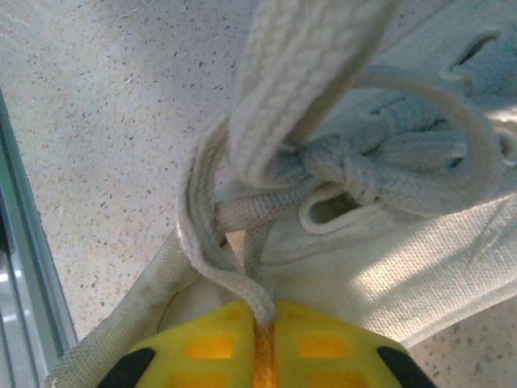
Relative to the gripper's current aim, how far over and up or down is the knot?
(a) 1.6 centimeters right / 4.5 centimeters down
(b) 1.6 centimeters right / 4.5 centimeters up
(b) 1.6 centimeters right / 4.5 centimeters up
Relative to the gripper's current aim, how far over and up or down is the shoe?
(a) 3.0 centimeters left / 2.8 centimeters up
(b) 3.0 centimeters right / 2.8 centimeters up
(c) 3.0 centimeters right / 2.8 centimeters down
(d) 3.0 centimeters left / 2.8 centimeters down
(b) 3.0 centimeters right / 2.8 centimeters up
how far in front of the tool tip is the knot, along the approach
0.9 centimeters.
